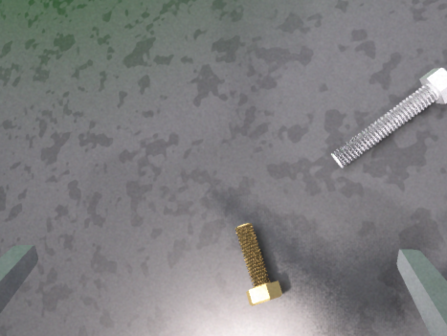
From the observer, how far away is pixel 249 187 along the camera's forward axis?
17.7 cm

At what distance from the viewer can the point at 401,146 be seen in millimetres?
155

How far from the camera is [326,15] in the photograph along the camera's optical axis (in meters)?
0.181

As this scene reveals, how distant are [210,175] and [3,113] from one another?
0.153 m

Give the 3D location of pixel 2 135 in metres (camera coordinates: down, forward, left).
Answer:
(-0.021, 0.248, 0.136)

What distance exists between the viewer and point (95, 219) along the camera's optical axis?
206 mm

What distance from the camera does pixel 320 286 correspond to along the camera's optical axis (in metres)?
0.157

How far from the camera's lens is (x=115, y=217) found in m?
0.202

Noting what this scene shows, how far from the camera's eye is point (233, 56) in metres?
0.196

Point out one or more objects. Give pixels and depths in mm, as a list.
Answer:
- bolt (255, 268): 159 mm

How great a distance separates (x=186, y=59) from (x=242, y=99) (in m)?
0.042

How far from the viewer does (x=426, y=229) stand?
0.146 m

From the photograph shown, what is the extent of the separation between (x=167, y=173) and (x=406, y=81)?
118 millimetres

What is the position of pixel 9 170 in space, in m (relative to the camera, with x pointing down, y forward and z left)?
(0.001, 0.239, 0.127)
